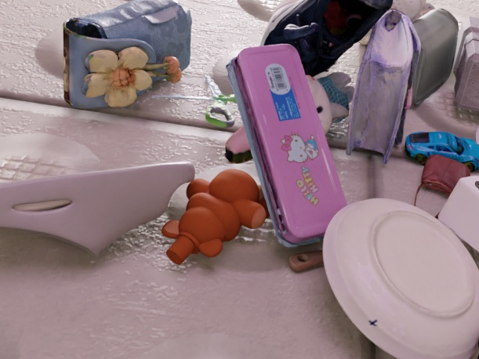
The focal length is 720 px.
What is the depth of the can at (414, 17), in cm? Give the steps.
Edges: (358, 43), (431, 5)
Actual size ≈ 13.1 cm
Size in pixels = √((431 - 358)² + (43 - 5)²) = 82 px
Distance from the camera = focal length · actual size / size in pixels = 720 · 13.1 / 82 = 115.0 cm
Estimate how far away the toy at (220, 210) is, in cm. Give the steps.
Edges: (161, 230), (264, 200)
Actual size ≈ 10.9 cm
Size in pixels = √((264 - 161)² + (230 - 200)²) = 107 px
Distance from the camera = focal length · actual size / size in pixels = 720 · 10.9 / 107 = 73.3 cm
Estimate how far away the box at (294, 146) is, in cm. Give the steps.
Edges: (258, 47), (318, 242)
Actual size ≈ 21.4 cm
Size in pixels = √((318 - 258)² + (242 - 47)²) = 204 px
Distance from the camera = focal length · actual size / size in pixels = 720 · 21.4 / 204 = 75.5 cm
